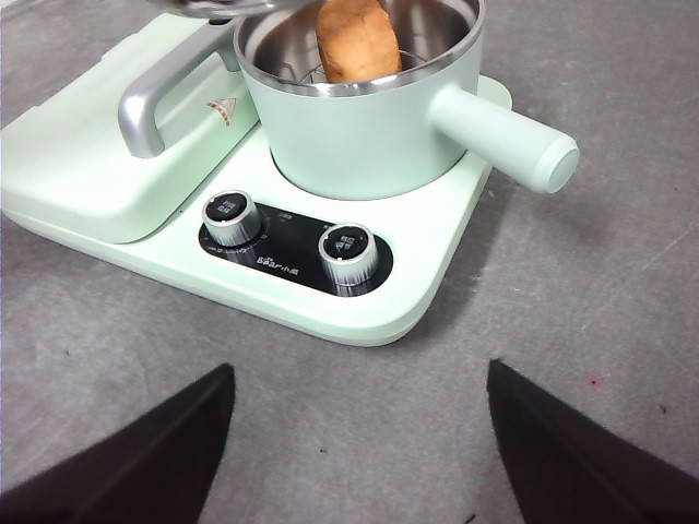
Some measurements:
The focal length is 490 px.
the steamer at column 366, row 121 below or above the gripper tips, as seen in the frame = above
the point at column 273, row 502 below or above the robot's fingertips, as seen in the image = below
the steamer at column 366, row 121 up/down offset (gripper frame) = up: 4.4 centimeters
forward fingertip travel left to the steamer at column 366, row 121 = 18.7 centimeters
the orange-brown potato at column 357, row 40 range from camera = 31.0 centimeters
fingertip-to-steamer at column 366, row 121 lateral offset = right: 0.4 centimeters
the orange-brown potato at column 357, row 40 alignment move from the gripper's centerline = left: 0.1 centimeters; up: 8.8 centimeters
